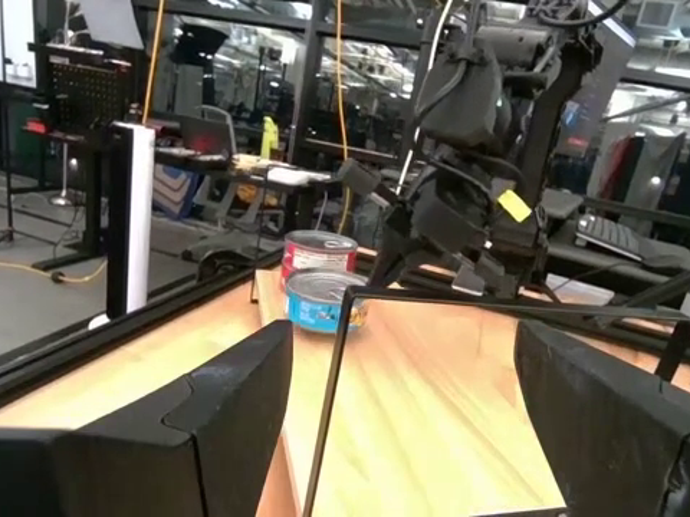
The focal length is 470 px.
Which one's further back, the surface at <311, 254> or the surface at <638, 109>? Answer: the surface at <638, 109>
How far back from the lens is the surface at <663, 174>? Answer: ~3.19 m
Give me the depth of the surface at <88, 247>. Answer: ~2.94 m
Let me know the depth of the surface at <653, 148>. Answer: ~3.20 m
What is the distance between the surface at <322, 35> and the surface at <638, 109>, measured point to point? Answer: ~2.35 m
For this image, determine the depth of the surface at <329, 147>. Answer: ~3.52 m
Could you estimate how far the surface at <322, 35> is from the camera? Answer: ~3.51 m
